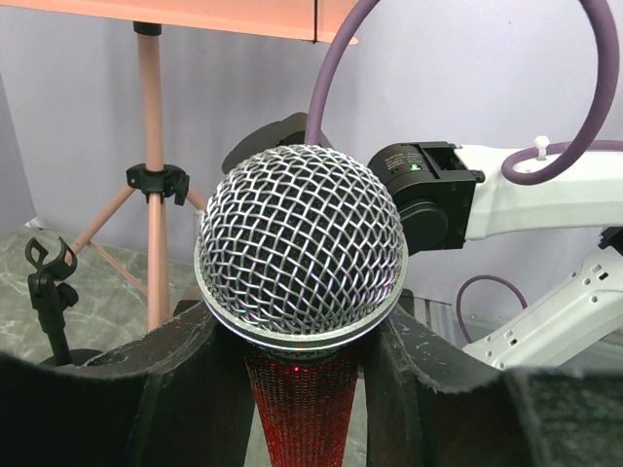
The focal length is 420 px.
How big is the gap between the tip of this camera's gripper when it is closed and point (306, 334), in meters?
0.06

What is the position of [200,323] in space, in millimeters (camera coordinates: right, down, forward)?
(-27, 22, 102)

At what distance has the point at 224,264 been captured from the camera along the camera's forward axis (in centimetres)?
9.4

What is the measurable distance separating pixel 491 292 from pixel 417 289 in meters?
0.13

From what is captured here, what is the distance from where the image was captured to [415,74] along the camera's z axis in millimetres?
568

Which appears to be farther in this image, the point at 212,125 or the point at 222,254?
the point at 212,125

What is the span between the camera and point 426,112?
1.941 ft

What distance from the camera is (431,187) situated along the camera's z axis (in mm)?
271

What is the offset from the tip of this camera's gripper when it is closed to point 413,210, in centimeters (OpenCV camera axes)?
(6.7, -3.3, 12.1)

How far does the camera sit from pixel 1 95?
0.68 metres

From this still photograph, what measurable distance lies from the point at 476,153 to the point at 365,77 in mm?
321

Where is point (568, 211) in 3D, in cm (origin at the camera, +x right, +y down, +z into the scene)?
(19.0, -1.6, 30.3)

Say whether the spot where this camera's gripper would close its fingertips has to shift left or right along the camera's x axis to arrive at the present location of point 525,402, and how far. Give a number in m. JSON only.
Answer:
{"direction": "right", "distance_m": 0.018}

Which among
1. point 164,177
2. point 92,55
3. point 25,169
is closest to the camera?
point 164,177

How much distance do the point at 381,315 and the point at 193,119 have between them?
0.62m

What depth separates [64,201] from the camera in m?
0.78

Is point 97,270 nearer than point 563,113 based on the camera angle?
No

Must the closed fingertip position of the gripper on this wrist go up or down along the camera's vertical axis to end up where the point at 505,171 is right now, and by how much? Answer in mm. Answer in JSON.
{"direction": "up", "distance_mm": 61}

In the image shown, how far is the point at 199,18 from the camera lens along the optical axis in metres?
0.34

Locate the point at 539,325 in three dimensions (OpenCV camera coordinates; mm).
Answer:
(219, 88, 393)

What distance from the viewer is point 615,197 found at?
0.29m

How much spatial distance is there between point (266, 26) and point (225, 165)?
149mm

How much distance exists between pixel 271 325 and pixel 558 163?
0.793 ft

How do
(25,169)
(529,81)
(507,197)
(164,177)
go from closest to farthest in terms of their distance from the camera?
(507,197), (164,177), (529,81), (25,169)

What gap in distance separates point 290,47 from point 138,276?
1.449 feet

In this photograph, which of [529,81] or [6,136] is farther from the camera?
[6,136]

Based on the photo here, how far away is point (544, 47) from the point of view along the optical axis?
0.52 metres
